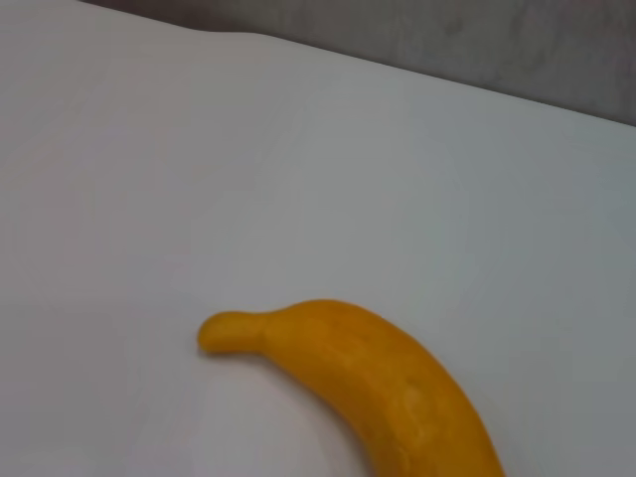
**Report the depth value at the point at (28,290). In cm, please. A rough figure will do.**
Approx. 29 centimetres

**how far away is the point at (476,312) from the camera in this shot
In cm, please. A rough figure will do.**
Approx. 33 centimetres

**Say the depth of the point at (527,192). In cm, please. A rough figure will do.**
Approx. 41 centimetres

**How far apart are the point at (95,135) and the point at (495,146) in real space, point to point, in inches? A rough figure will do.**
Approx. 11 inches

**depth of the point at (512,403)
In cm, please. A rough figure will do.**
Approx. 29 centimetres

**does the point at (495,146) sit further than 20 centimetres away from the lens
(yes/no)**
Yes

